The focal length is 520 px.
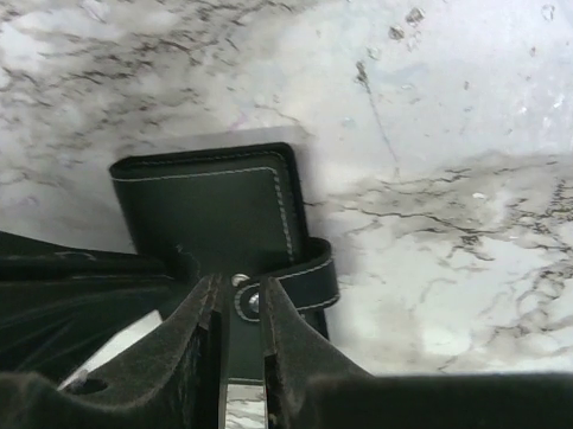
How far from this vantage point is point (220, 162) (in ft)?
0.610

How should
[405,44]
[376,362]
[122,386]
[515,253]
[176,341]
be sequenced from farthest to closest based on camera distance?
1. [376,362]
2. [515,253]
3. [405,44]
4. [176,341]
5. [122,386]

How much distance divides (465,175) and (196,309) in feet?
0.365

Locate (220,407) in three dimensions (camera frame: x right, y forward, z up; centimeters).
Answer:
(-1.6, 12.1, -4.6)

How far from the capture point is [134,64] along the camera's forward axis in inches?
7.47

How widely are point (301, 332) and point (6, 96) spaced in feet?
0.592

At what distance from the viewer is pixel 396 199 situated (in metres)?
0.190

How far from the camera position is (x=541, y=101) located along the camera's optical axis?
16.2 centimetres

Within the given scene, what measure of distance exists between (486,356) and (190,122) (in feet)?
0.501

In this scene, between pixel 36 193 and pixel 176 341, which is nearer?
pixel 176 341

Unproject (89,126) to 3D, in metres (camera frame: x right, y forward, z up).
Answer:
(-0.081, 0.208, 0.036)

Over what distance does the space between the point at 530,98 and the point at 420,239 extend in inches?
2.43

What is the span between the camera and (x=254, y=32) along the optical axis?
0.173 meters

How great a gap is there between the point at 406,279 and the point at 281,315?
0.357 feet

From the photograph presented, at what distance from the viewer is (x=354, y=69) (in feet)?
0.562

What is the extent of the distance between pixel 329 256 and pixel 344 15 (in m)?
0.085

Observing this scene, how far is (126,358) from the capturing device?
0.279ft

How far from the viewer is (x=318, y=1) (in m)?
0.164

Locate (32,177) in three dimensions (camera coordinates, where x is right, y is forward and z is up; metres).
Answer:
(-0.116, 0.229, 0.017)

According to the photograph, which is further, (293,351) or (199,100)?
(199,100)

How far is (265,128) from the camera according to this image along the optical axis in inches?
7.45

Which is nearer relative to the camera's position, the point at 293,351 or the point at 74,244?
the point at 293,351

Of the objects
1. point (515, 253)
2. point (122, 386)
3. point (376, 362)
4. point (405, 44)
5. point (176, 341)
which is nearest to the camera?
point (122, 386)
